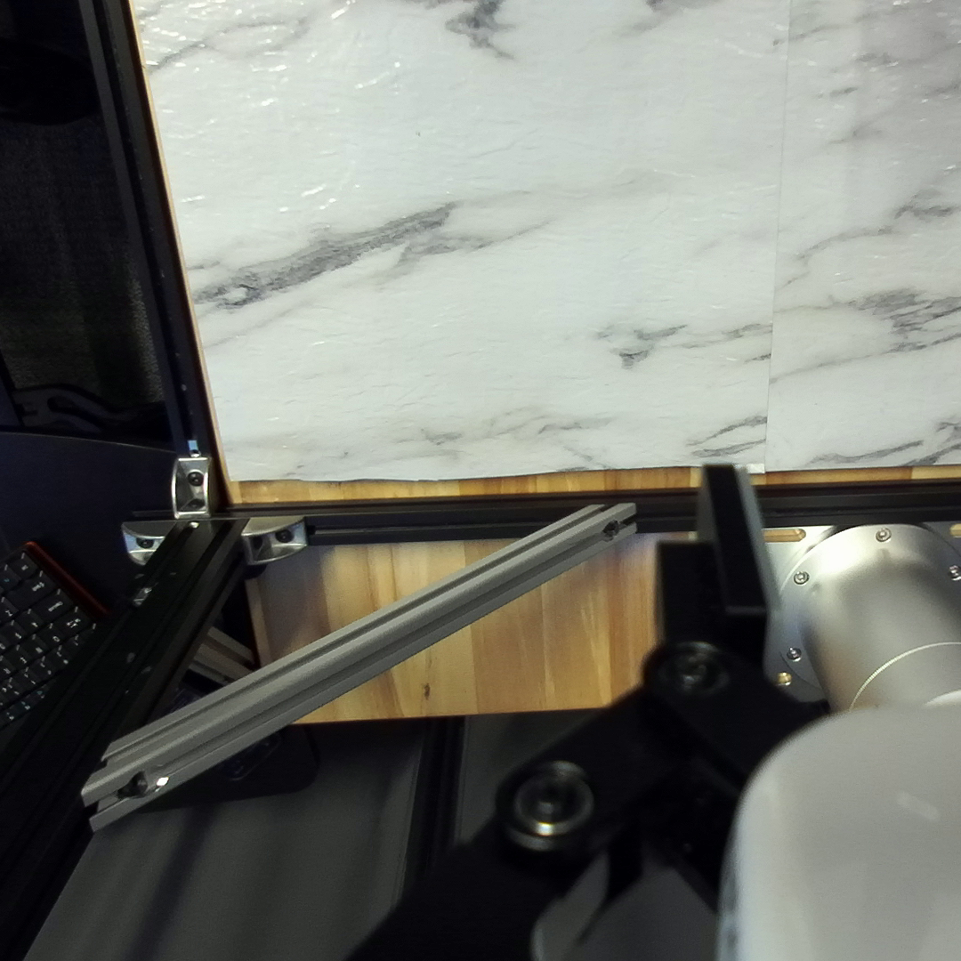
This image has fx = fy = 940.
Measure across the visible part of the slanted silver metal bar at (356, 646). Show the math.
Physical span ~ 28.6 cm
Endpoints: (83, 798), (611, 506)
Span in the image = sqrt((611 - 83)**2 + (798 - 506)**2) = 603 px
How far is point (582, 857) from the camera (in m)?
0.090
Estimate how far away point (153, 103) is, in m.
0.447
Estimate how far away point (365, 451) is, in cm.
52.6
